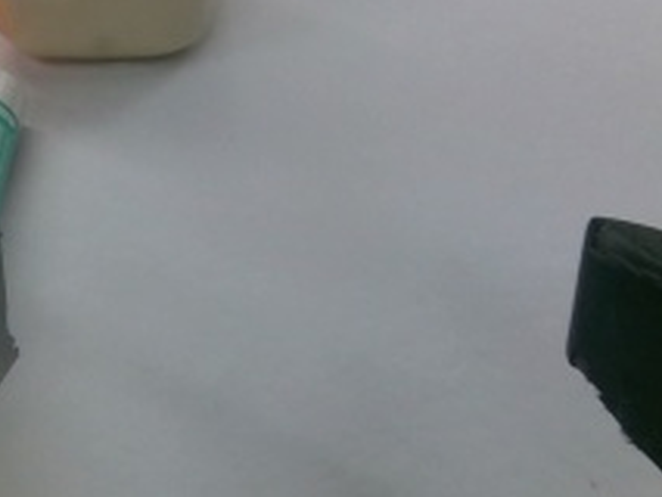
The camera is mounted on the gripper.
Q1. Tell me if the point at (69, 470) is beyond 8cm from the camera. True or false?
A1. True

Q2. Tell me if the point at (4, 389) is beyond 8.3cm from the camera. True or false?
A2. True

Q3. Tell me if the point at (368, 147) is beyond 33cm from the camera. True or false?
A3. False

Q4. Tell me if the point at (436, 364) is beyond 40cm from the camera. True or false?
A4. False

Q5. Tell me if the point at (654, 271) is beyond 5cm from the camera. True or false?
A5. True

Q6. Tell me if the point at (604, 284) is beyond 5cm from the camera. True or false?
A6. True

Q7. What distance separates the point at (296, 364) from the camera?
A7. ~16.2cm

